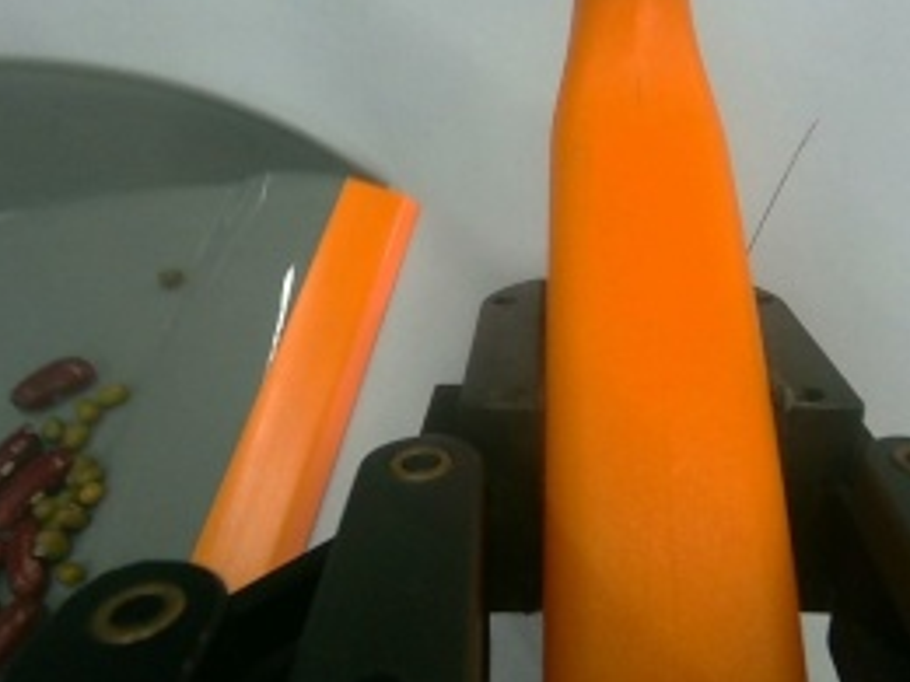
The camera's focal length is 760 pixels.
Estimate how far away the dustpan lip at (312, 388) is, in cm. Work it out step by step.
Actual size: about 1.8 cm
Edges: (267, 372), (356, 405)
Apparent size = sqrt((356 - 267)^2 + (405 - 372)^2) = 95 px
Distance = focal length * actual size / apparent size = 760 * 1.8 / 95 = 14.4 cm
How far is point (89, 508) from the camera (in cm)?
14.1
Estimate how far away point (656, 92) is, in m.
0.10
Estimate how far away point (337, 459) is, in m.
0.15
